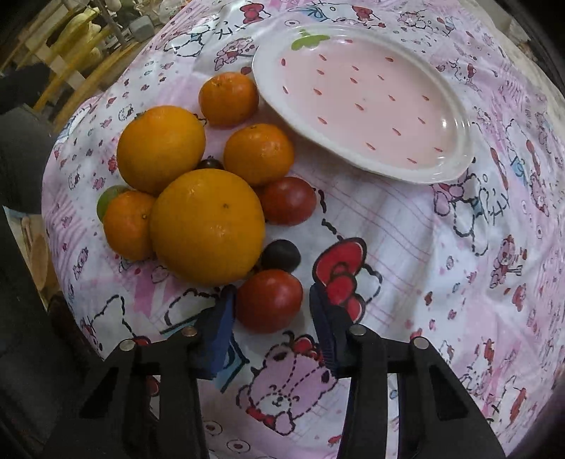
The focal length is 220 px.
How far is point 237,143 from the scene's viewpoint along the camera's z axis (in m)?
0.12

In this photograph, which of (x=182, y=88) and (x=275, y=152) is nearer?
(x=275, y=152)

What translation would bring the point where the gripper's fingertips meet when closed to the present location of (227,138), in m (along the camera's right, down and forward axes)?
(-0.035, -0.107, 0.017)

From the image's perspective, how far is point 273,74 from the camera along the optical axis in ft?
0.45

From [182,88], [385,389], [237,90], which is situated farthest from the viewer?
[182,88]

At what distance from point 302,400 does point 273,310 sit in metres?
0.06

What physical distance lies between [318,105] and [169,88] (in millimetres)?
131

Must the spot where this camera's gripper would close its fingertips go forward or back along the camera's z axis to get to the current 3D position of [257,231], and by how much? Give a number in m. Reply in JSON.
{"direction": "back", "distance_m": 0.021}

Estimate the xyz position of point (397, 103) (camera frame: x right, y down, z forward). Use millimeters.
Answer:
(113, -121, 149)

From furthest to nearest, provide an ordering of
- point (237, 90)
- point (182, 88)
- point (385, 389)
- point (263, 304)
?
1. point (182, 88)
2. point (237, 90)
3. point (263, 304)
4. point (385, 389)

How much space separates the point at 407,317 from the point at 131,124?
20.7 centimetres

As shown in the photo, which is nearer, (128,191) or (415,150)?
(128,191)

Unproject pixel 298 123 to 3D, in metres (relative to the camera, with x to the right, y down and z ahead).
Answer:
(0.014, -0.066, 0.115)

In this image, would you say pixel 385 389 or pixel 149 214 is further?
pixel 149 214

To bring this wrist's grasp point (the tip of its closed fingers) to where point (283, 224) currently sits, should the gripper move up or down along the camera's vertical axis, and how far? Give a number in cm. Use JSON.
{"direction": "up", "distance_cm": 4.3}

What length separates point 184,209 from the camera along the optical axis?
95mm

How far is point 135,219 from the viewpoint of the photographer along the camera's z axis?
10.9cm

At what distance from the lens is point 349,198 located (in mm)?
132

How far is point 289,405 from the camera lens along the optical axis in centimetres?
9.9

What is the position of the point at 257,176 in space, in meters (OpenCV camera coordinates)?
(-0.009, -0.033, 0.118)

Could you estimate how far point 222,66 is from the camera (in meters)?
0.15

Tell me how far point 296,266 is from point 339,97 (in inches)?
5.63

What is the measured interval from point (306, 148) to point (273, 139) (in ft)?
0.11

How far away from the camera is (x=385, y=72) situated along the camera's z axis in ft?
0.51

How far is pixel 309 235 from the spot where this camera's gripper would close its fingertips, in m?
0.04

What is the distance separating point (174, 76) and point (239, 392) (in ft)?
0.84

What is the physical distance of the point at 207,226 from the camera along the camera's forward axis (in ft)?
0.31
